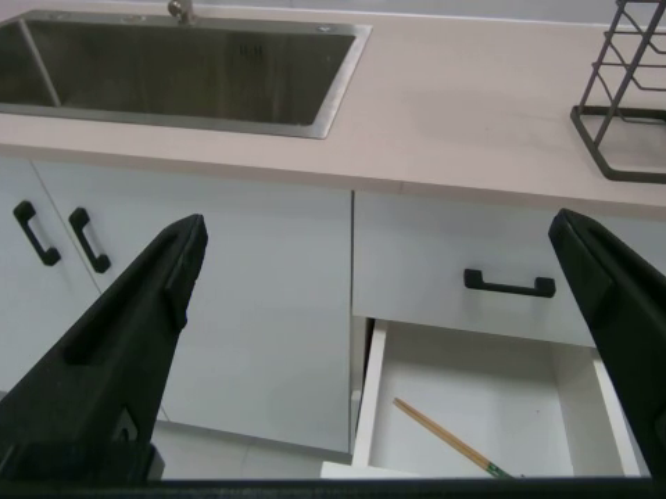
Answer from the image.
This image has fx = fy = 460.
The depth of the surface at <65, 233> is 60.4 centimeters.
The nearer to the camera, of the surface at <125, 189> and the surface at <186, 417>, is the surface at <125, 189>.
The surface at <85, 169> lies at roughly 52.2 centimeters from the camera.
